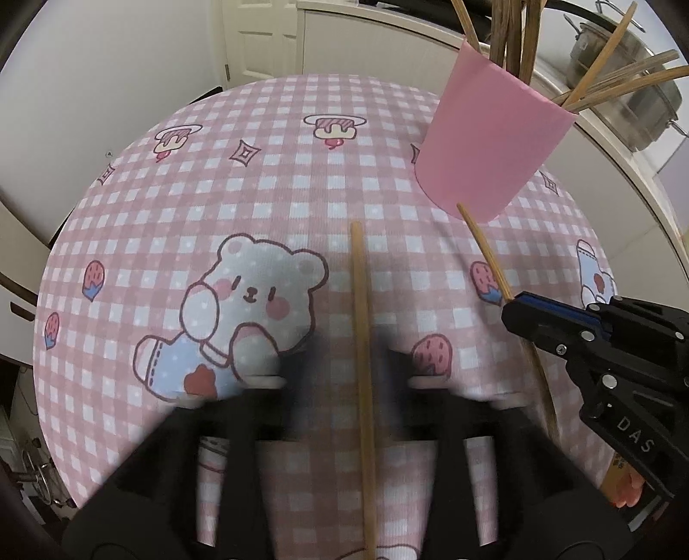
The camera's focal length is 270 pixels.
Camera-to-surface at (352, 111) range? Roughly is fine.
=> 218 millimeters
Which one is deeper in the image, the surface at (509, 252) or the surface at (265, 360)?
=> the surface at (509, 252)
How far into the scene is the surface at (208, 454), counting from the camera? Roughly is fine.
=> 96 millimeters
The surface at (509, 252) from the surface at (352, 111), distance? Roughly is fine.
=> 181 millimeters
